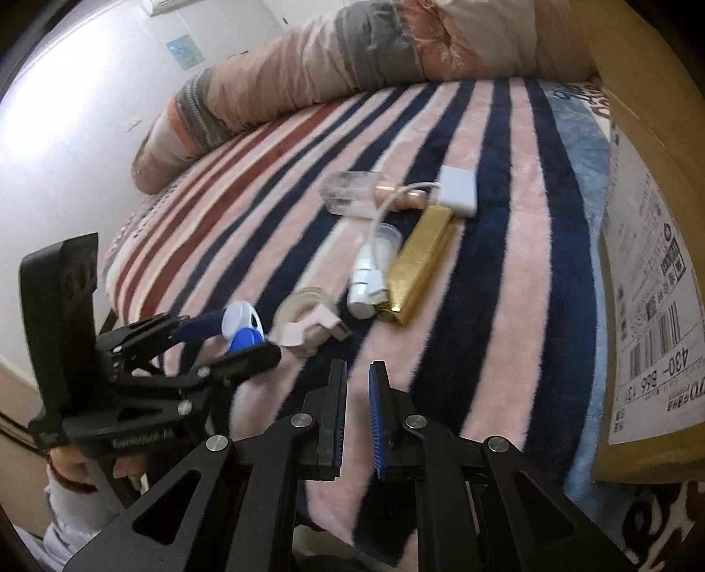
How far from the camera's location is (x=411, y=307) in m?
0.15

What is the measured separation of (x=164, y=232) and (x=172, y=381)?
1.526ft

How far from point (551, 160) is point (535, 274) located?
14.7cm

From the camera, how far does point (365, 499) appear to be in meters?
0.11

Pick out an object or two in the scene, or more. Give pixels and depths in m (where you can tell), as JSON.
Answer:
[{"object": "white cable adapter", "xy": [458, 196]}, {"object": "clear plastic box", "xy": [352, 193]}, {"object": "white bottle", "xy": [370, 281], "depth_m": 0.158}, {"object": "cardboard box", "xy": [652, 220]}, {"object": "gold foil-wrapped bar", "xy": [423, 264], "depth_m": 0.154}]

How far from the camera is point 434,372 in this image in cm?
13.3

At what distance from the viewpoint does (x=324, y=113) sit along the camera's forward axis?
1.563 feet

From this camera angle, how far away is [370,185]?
0.663 feet

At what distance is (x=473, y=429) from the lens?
0.359 ft

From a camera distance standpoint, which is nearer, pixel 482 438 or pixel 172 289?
pixel 482 438

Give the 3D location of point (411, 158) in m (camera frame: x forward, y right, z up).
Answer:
(0.250, 0.062, 0.147)

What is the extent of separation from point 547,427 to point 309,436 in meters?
0.11

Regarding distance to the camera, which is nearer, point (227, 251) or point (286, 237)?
point (286, 237)

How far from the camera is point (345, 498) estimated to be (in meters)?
0.11

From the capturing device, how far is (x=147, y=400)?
9.6 cm

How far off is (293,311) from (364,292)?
53 millimetres

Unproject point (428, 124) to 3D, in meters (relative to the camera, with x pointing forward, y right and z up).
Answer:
(0.290, 0.099, 0.230)

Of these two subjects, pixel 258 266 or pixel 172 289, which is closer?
pixel 258 266
